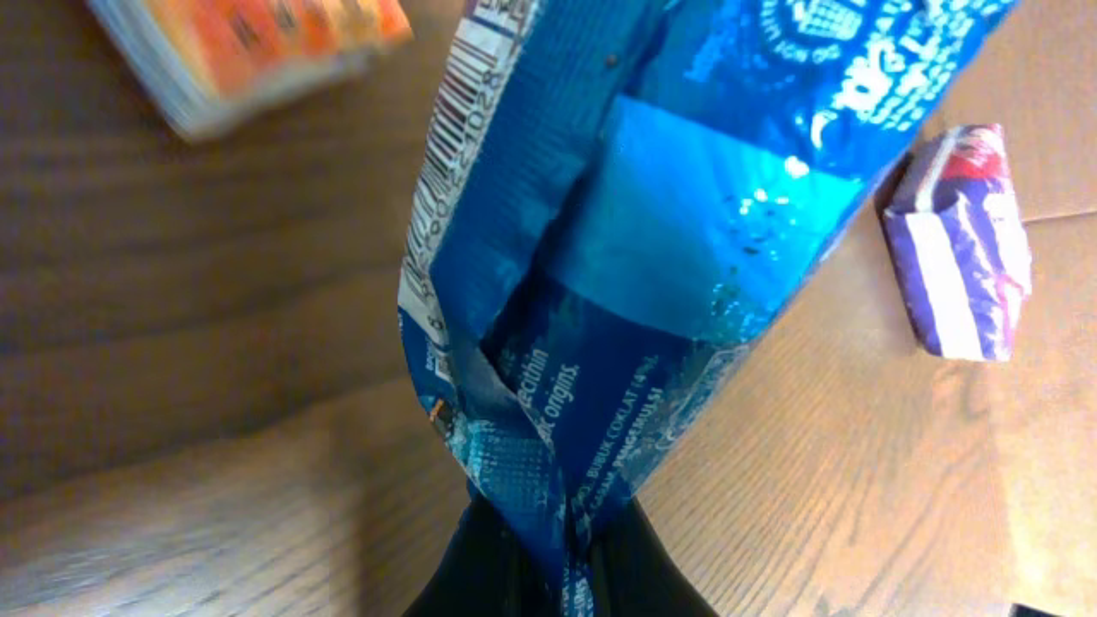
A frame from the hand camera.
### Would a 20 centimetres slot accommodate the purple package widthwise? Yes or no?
yes

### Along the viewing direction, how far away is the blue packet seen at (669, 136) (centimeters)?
5.3 centimetres

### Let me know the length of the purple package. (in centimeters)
16.8 centimetres

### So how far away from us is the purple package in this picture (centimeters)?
36.0 centimetres

